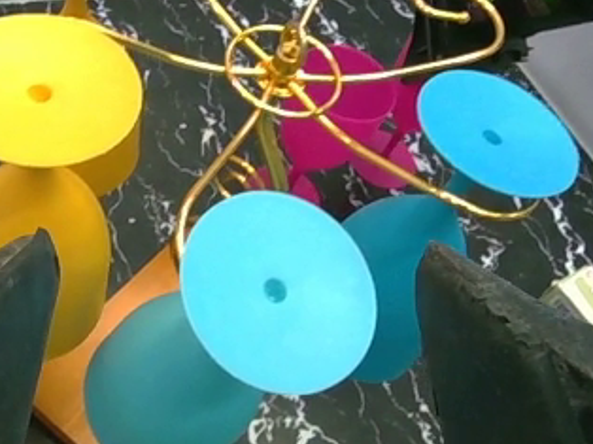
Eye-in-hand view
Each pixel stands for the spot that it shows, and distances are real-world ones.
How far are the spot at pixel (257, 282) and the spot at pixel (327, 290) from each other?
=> 2.7 centimetres.
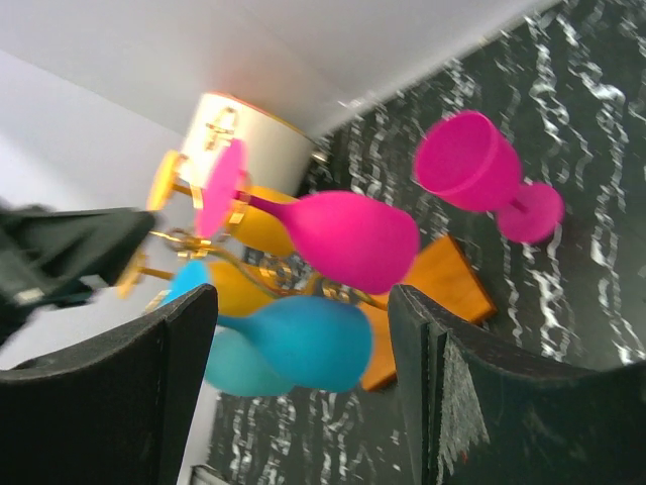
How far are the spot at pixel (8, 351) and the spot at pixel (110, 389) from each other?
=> 81.8 centimetres.
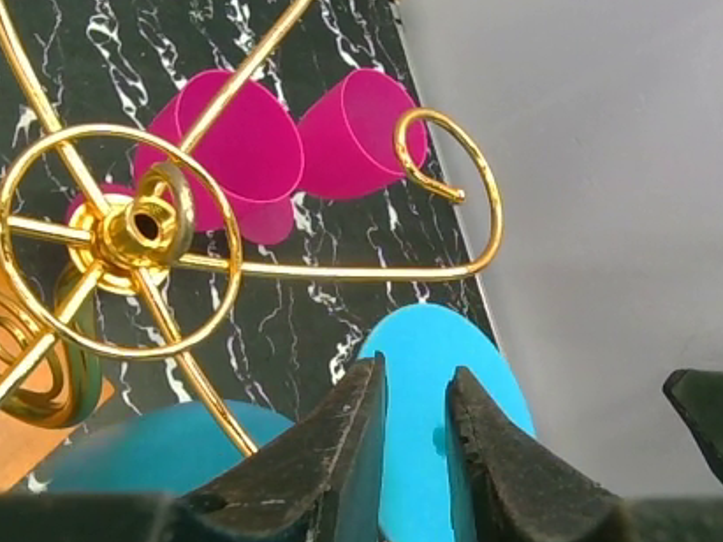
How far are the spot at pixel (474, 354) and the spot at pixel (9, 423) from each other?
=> 32.2 centimetres.
